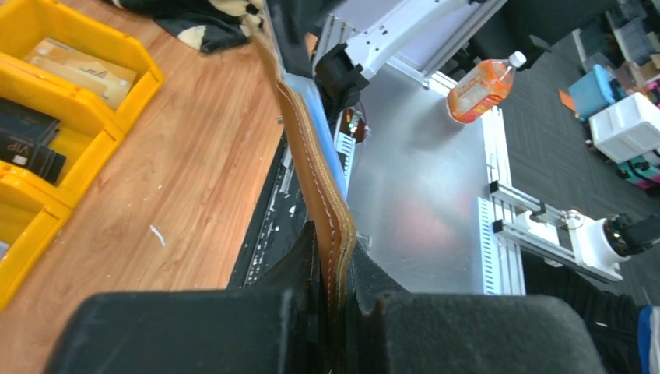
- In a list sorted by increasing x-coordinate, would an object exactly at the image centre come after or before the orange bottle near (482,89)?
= before
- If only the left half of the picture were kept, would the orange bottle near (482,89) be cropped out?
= yes
